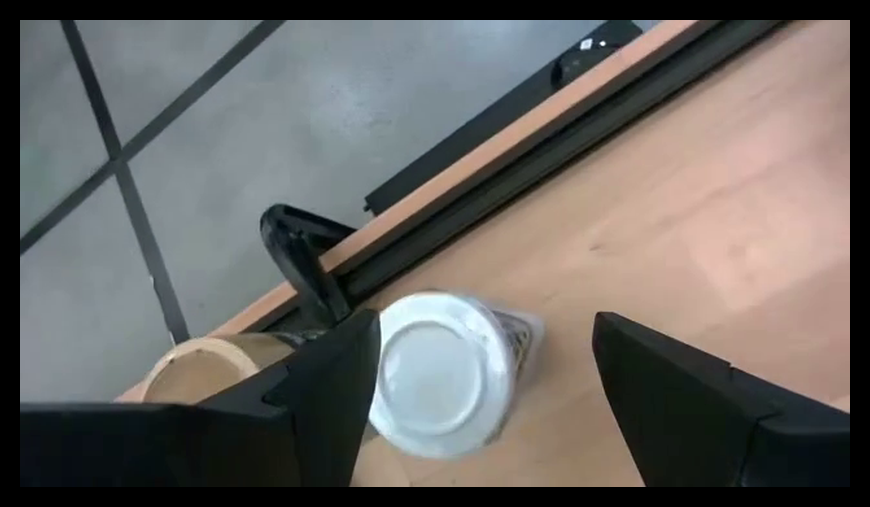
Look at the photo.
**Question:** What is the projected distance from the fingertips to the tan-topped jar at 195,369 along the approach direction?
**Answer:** 1.8 cm.

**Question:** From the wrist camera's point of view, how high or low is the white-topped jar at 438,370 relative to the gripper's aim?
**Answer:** 1.3 cm down.

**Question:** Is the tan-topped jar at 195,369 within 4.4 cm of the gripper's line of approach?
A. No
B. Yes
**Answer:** A.

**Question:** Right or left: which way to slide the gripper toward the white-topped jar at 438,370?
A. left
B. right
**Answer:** A.

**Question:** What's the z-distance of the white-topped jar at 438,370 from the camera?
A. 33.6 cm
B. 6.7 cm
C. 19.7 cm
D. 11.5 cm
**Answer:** D.

